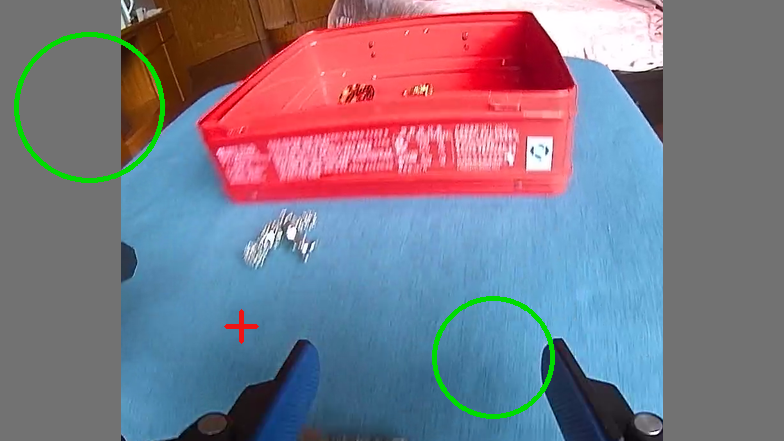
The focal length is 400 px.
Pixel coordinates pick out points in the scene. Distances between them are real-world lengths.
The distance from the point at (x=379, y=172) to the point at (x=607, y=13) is one hundred twelve centimetres.
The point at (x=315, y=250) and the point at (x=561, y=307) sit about fourteen centimetres from each other.
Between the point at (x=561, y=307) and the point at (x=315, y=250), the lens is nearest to the point at (x=561, y=307).
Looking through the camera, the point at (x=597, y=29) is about ninety-four centimetres away.
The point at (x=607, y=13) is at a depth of ninety-four centimetres.
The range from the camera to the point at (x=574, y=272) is eighteen centimetres.
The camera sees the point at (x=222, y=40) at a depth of three hundred forty-one centimetres.
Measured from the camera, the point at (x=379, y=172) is twenty-four centimetres away.
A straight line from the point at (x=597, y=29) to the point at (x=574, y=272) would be one hundred eight centimetres long.
